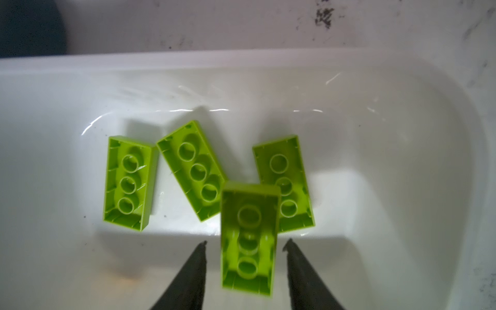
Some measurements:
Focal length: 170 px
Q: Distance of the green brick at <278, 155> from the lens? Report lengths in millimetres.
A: 119 millimetres.
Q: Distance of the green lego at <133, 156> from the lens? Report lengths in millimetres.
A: 124 millimetres.
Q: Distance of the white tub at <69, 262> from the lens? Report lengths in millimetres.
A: 133 millimetres.
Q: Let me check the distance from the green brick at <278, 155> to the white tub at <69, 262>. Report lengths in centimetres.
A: Approximately 17.6 centimetres.
